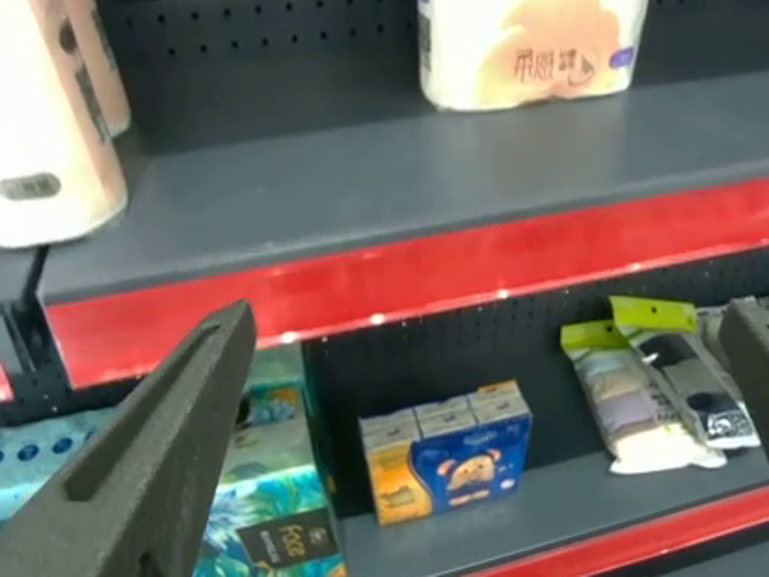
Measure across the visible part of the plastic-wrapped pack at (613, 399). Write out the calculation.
Actual size ≈ 22.2 cm
Endpoints: (560, 335), (671, 468)
Apparent size = √((671 − 560)² + (468 − 335)²) = 173 px
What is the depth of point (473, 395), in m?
0.597
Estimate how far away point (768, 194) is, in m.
0.360
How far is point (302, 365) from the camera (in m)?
0.551
